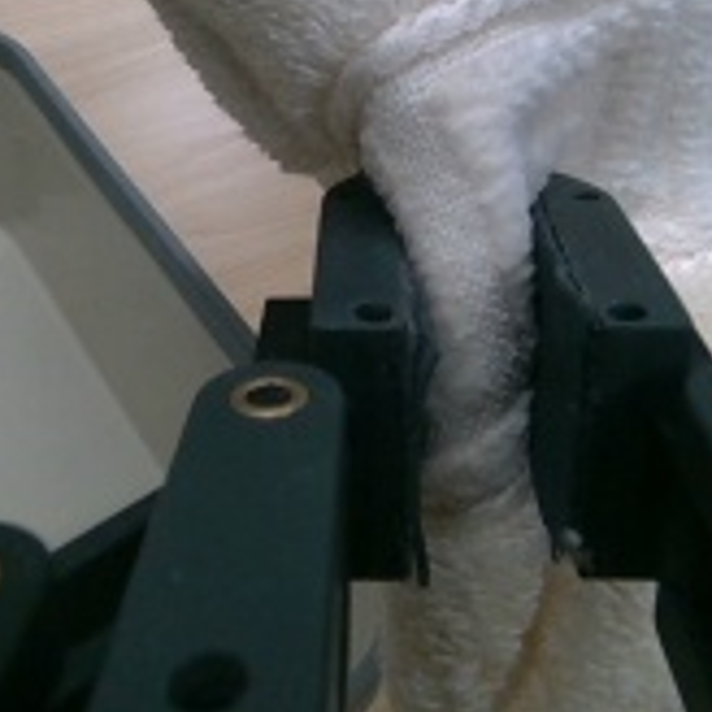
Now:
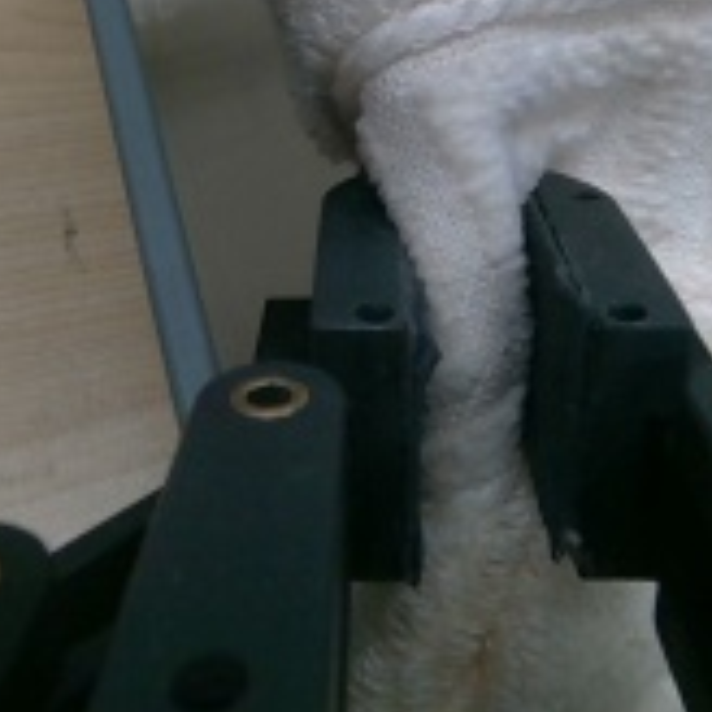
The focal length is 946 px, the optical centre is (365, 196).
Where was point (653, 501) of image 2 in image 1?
on the gripper
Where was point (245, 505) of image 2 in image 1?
on the gripper
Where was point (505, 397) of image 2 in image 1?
moved
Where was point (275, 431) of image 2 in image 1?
on the gripper
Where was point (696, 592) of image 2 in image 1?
on the gripper
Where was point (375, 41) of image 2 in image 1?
moved
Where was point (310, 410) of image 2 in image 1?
on the gripper
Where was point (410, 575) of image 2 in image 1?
on the gripper
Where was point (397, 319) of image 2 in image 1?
on the gripper
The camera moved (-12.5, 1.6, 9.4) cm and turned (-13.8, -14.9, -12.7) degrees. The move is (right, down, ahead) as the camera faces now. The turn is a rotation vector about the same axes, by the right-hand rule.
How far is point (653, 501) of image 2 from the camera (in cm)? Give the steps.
In image 1: it moves with the camera, so can't triangulate
Depth ~ 7.9 cm
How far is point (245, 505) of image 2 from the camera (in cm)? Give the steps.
In image 1: it moves with the camera, so can't triangulate
Depth ~ 5.9 cm
